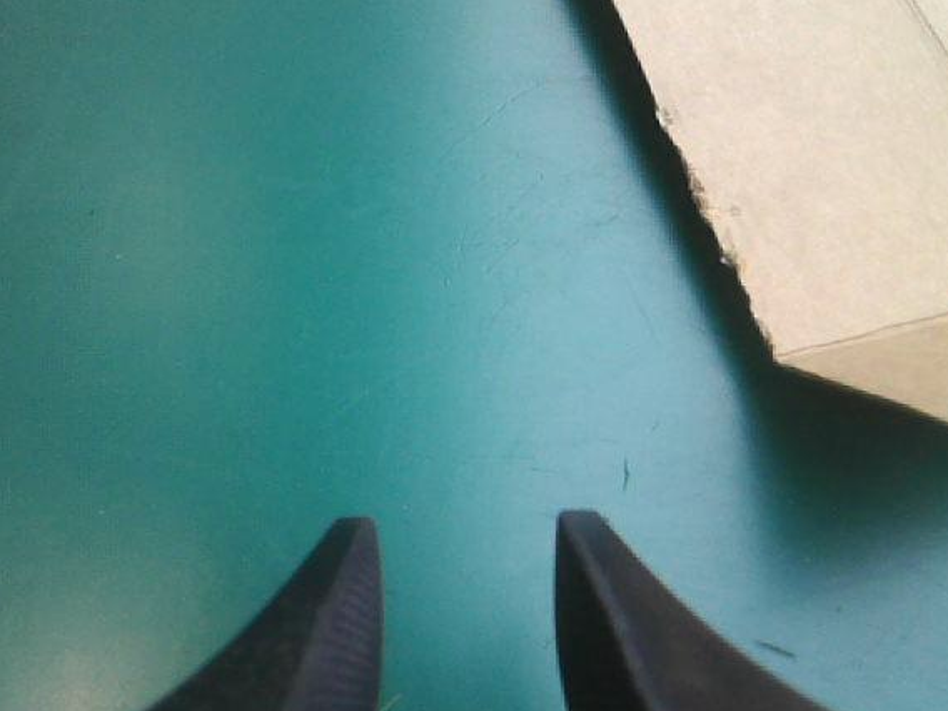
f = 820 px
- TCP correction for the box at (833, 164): Right by 10.5 cm, then up by 4.0 cm.
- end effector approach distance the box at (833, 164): 13.5 cm.
